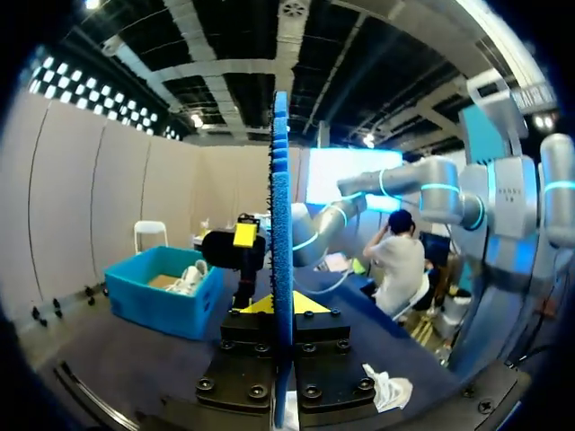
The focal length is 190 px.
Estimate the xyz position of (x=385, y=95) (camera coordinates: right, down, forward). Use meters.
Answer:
(2.449, -3.045, 3.441)

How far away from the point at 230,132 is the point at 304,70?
3562 millimetres

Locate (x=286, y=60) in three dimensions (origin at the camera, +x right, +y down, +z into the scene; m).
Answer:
(0.007, -3.332, 2.941)

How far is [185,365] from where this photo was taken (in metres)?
0.279

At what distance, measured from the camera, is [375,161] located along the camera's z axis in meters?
1.758

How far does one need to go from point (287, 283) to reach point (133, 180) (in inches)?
97.39

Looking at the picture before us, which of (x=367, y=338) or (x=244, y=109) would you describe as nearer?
(x=367, y=338)

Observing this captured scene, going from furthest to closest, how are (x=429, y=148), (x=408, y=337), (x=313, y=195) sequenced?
1. (x=429, y=148)
2. (x=313, y=195)
3. (x=408, y=337)

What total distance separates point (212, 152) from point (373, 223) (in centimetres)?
237.9

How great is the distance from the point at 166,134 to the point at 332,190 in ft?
19.179

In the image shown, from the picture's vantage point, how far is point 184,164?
2.382m

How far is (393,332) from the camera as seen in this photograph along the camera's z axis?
0.475 m

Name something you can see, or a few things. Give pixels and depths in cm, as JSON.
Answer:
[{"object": "insole", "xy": [280, 243], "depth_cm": 7.2}, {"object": "white shoe", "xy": [190, 277], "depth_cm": 51.8}]

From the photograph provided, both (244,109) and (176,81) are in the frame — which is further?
(244,109)

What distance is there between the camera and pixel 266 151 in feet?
7.910

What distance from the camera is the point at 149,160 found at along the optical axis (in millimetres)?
1868

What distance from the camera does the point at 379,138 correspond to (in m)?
5.324

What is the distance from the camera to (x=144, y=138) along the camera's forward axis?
1.674 meters
